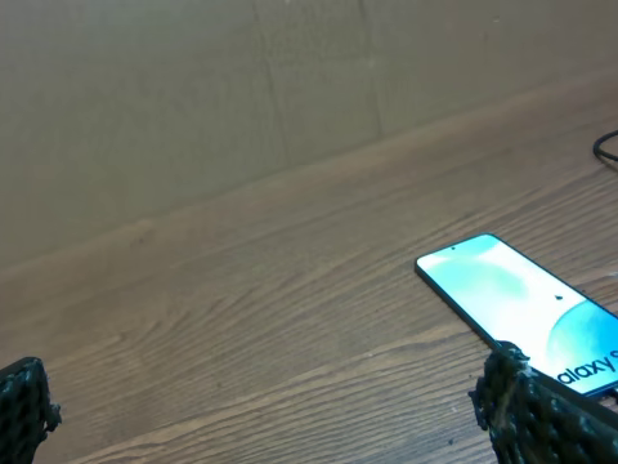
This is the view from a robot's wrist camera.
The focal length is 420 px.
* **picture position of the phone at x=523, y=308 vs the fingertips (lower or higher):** higher
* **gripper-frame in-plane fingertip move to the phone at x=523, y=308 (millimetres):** 188 to the right and 101 down
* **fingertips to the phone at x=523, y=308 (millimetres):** 270
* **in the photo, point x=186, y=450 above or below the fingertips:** below
